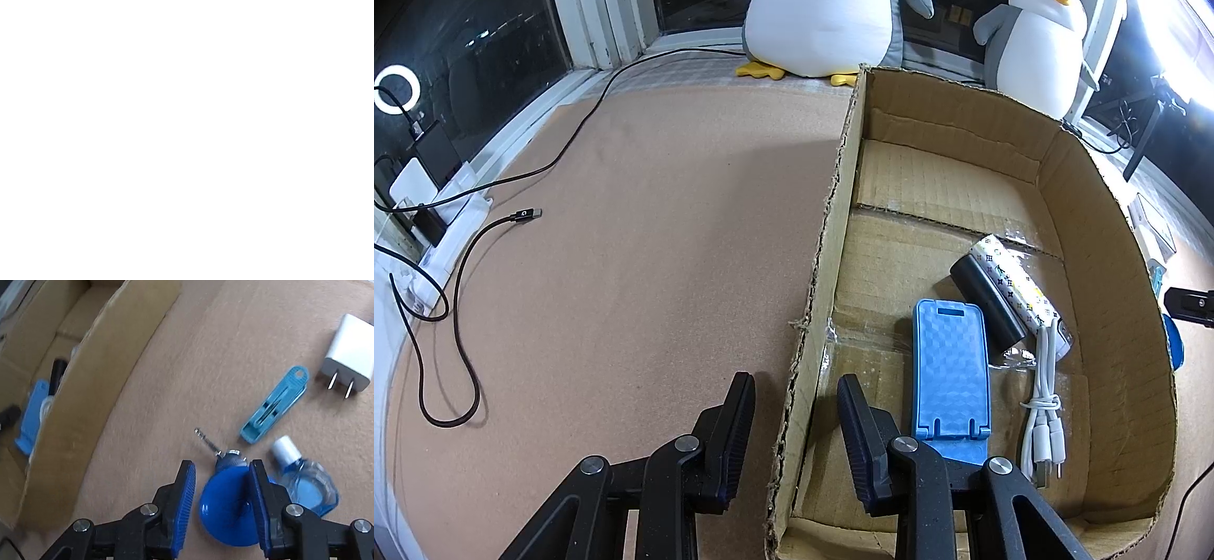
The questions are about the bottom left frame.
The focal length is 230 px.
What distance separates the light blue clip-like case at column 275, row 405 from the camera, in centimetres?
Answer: roughly 13.3 centimetres
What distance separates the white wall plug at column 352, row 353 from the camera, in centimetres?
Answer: roughly 12.9 centimetres
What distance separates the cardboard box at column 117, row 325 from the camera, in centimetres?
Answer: roughly 13.7 centimetres
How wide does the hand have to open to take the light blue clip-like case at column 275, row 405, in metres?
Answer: roughly 0.014 metres
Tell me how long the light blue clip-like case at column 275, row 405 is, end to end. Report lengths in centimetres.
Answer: roughly 5.7 centimetres
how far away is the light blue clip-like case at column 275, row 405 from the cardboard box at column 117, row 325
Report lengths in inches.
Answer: roughly 4.6 inches
